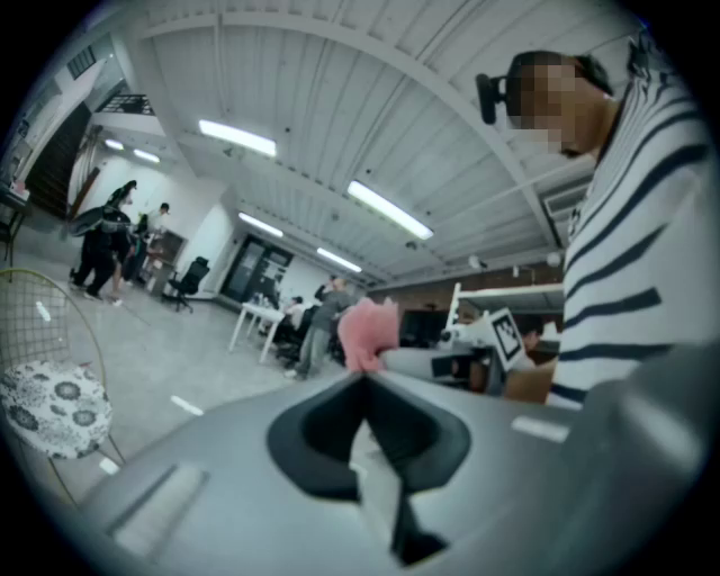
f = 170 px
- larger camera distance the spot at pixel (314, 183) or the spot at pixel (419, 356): the spot at pixel (314, 183)
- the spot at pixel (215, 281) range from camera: 4.14 m
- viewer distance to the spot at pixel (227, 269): 4.59 m
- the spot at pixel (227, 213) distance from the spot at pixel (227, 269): 1.98 m
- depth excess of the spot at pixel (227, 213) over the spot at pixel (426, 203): 1.38 m
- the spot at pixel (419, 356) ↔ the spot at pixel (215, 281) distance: 5.96 m
